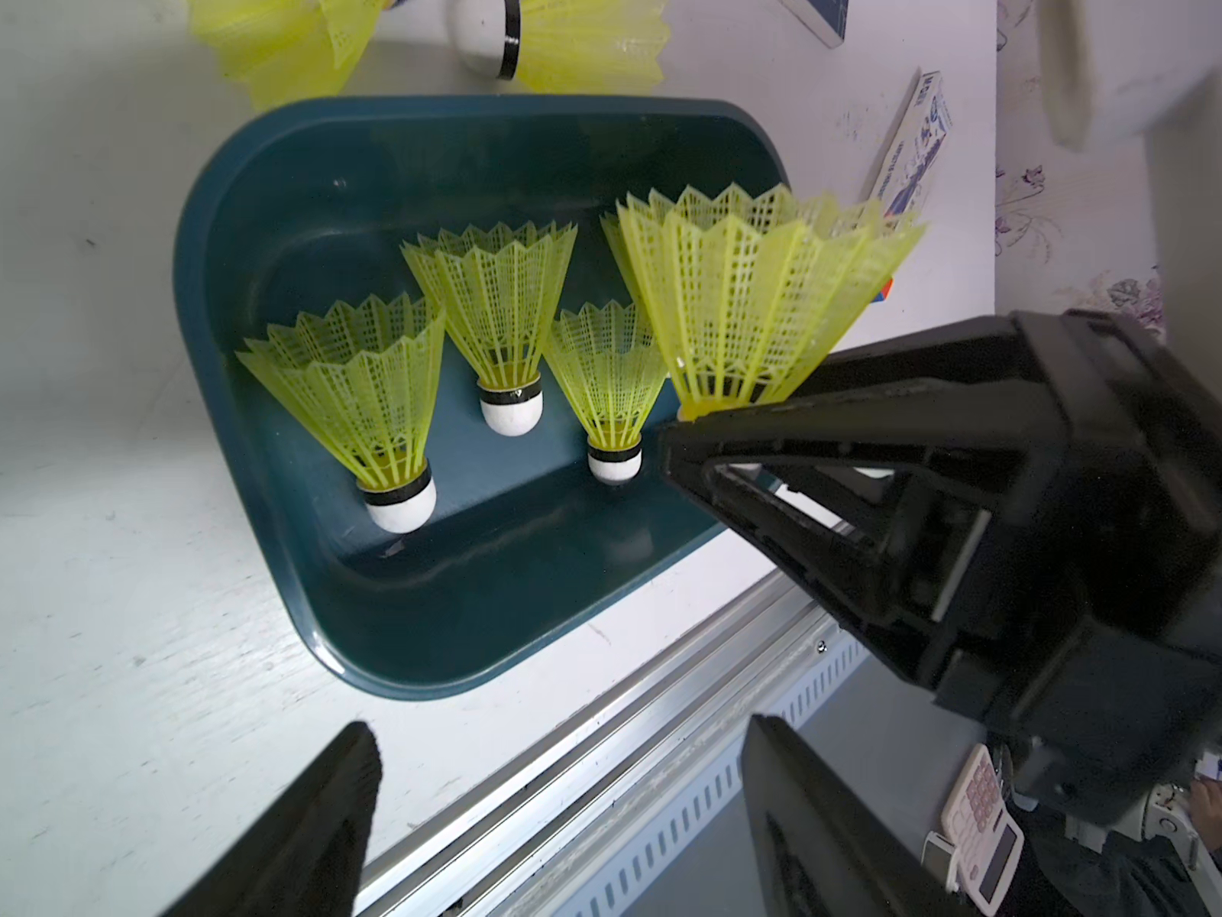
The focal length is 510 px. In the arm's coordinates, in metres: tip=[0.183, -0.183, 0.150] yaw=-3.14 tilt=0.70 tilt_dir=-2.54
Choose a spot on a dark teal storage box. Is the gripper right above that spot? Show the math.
Dark teal storage box: pixel (417, 613)
Spot straight below the gripper: (376, 557)
Gap right in the picture ≈ 0.009 m
Gap up in the picture ≈ -0.016 m
Picture right, in the arm's axes = (cos(yaw), sin(yaw)) = (cos(-3.14), sin(-3.14)) = (-1.000, -0.002)
Picture up, in the arm's axes = (-sin(yaw), cos(yaw)) = (0.002, -1.000)
Move = gap right · picture right + gap up · picture up = 0.009 · (-1.000, -0.002) + (-0.016) · (0.002, -1.000) = (-0.009, 0.016) m
Goal = tip + move = (0.183, -0.183) + (-0.009, 0.016) = (0.174, -0.167) m
Distance to move = √((-0.009)² + 0.016²) = 0.018 m
Lined up (within 0.02 m)? 0.018 < 0.02, so yes
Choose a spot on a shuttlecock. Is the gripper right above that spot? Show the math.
Shuttlecock: pixel (350, 367)
Spot straight below the gripper: (376, 557)
Gap right in the picture ≈ -0.018 m
Gap up in the picture ≈ 0.067 m
Picture right, in the arm's axes = (cos(yaw), sin(yaw)) = (cos(-3.14), sin(-3.14)) = (-1.000, -0.002)
Picture up, in the arm's axes = (-sin(yaw), cos(yaw)) = (0.002, -1.000)
Move = gap right · picture right + gap up · picture up = -0.018 · (-1.000, -0.002) + 0.067 · (0.002, -1.000) = (0.018, -0.067) m
Goal = tip + move = (0.183, -0.183) + (0.018, -0.067) = (0.201, -0.250) m
Distance to move = √(0.018² + (-0.067)²) = 0.069 m
Lined up (within 0.02 m)? 0.069 ≥ 0.02, so no
